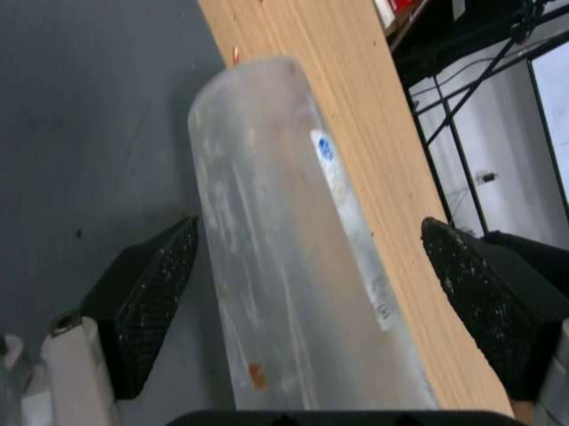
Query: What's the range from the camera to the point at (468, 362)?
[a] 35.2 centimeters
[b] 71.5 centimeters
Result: [a]
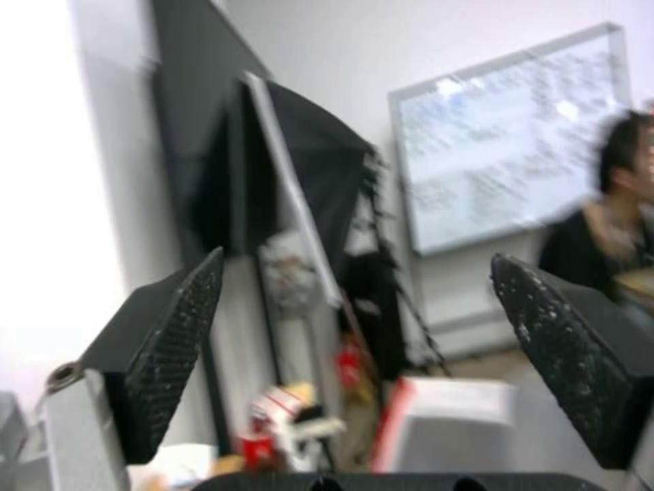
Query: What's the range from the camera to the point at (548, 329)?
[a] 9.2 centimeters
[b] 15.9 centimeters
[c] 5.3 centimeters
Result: [a]
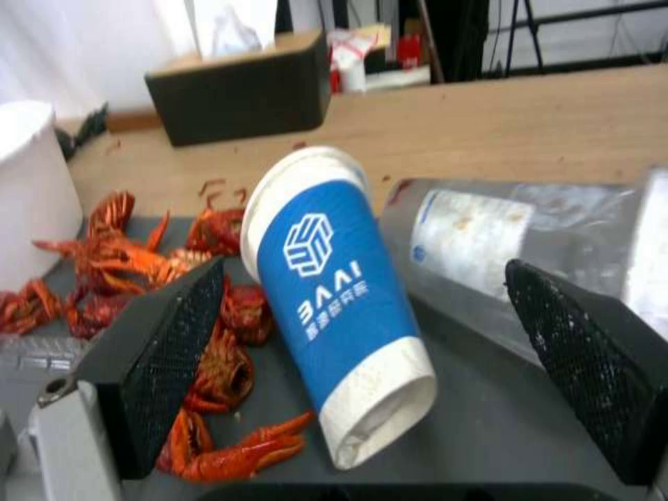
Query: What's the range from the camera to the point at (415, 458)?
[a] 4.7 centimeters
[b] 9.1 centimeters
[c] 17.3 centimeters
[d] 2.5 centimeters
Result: [c]
